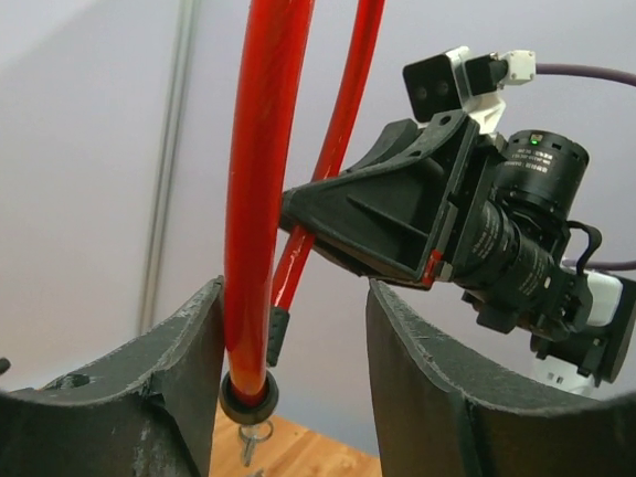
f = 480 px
The spot at (593, 7) further away than the spot at (98, 221)?
(A) No (B) Yes
Answer: (A) No
which one closer to camera, the spot at (17, 197) or the spot at (473, 428)?
(A) the spot at (473, 428) (B) the spot at (17, 197)
Answer: (A) the spot at (473, 428)
The spot at (170, 195) — depth?
(A) 1874 mm (B) 6039 mm (C) 3364 mm (D) 1044 mm
Answer: (D) 1044 mm
Is it the case that the spot at (362, 467) is closer to the camera than the spot at (145, 411)?
(A) Yes (B) No
Answer: (B) No
